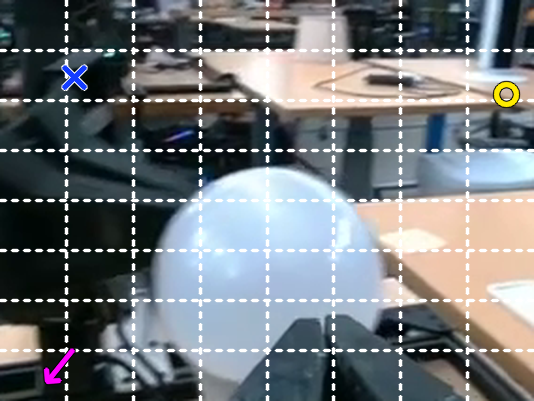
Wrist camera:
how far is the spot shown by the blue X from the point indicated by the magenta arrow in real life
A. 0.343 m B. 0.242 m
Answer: A. 0.343 m
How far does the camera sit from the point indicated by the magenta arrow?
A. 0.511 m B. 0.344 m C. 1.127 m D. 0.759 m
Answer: A. 0.511 m
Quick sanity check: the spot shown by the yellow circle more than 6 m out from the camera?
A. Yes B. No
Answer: B. No
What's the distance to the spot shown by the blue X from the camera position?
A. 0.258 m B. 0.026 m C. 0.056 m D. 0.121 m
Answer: A. 0.258 m
